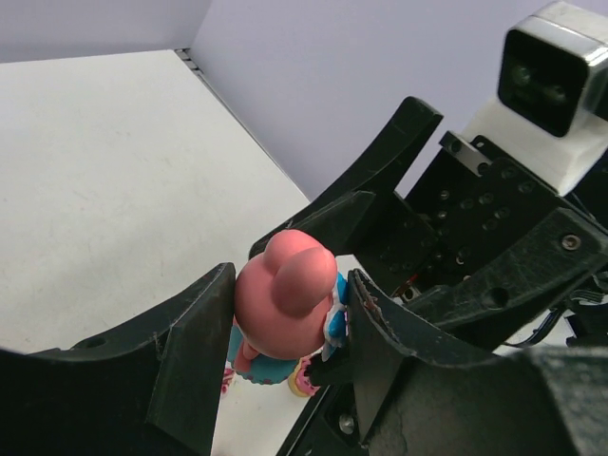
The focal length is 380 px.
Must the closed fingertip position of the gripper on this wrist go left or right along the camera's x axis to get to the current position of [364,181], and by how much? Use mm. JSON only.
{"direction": "right", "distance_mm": 38}

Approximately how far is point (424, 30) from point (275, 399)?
0.65m

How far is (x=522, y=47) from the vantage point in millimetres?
151

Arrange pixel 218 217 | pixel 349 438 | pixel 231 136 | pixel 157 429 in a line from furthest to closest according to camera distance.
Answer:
pixel 231 136
pixel 218 217
pixel 349 438
pixel 157 429

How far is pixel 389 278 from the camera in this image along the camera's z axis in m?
0.21

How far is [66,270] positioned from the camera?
0.47 m

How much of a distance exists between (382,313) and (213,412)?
2.47 inches

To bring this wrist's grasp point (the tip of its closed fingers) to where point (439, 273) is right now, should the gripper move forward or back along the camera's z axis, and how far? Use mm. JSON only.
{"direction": "forward", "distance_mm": 41}

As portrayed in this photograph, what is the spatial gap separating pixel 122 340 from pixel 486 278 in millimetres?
134

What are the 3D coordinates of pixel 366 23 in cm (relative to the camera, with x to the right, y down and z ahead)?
(11.8, -38.4, 68.0)

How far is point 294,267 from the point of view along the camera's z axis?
0.12 metres

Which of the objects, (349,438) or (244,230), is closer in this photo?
(349,438)

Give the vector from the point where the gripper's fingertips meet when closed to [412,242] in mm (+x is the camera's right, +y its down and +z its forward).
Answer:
(64, -11, 51)

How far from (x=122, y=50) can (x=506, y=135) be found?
805 mm

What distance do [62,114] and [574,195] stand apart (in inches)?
26.46

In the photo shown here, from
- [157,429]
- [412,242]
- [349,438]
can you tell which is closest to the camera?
[157,429]

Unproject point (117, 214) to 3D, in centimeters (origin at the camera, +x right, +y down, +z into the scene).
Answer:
(-27.2, -2.7, 54.7)

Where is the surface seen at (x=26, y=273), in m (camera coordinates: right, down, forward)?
(-0.326, 0.048, 0.437)

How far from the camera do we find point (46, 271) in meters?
0.45

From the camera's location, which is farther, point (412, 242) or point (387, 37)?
point (387, 37)

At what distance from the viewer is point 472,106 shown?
0.65 meters

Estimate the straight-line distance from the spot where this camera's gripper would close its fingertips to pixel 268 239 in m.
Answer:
0.04

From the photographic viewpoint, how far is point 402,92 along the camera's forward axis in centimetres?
69.6

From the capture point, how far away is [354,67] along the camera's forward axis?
722mm

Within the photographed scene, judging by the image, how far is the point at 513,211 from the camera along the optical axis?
0.16 m

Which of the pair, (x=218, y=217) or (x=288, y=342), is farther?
(x=218, y=217)

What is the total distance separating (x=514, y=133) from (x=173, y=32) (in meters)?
0.85
